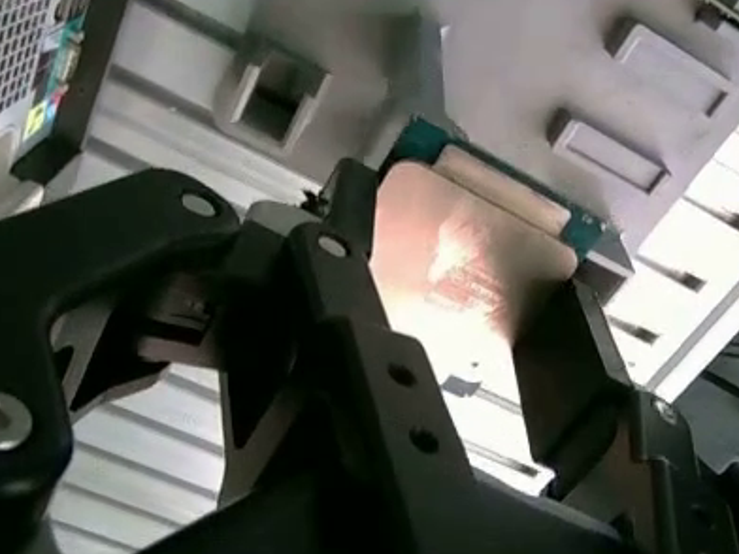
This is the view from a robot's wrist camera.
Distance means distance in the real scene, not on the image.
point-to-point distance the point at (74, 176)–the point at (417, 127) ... 28 centimetres
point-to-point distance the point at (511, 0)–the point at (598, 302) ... 22 centimetres
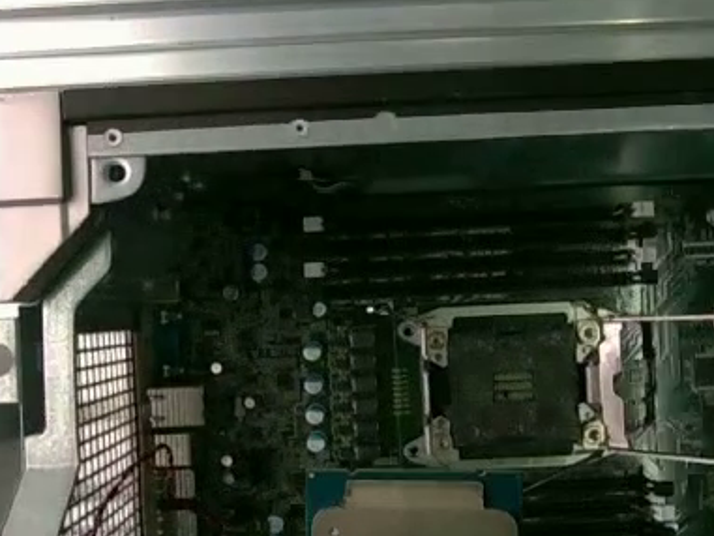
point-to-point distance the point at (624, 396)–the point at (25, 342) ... 26 centimetres
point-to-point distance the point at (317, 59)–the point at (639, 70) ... 21 centimetres
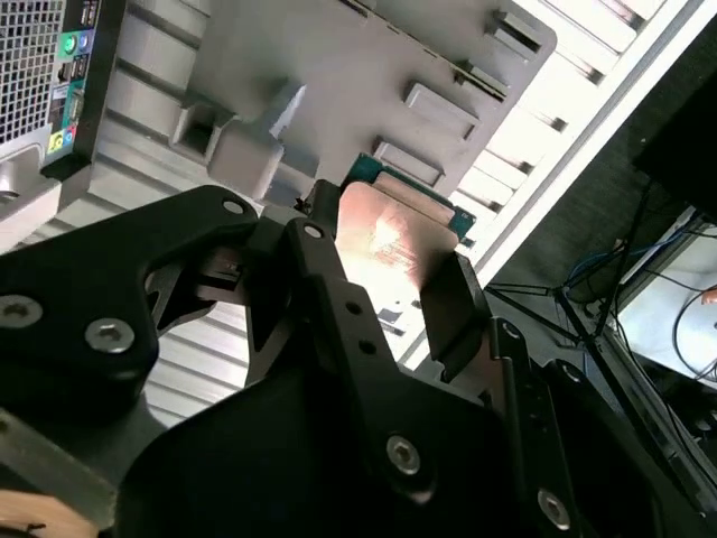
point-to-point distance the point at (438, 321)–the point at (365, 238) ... 4 centimetres
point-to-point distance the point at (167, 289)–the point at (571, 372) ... 10 centimetres
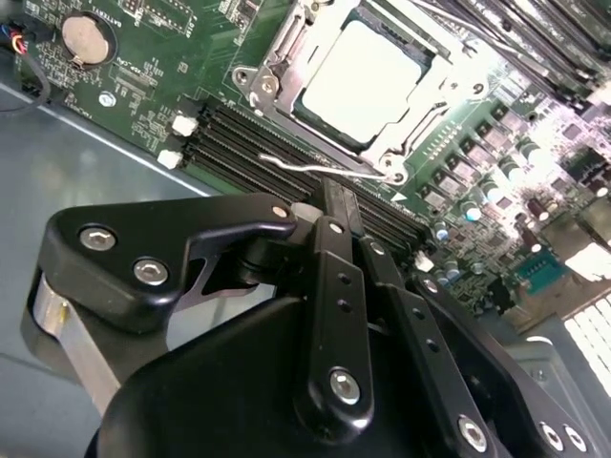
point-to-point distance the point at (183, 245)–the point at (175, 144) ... 11 centimetres
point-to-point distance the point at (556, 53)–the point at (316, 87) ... 10 centimetres
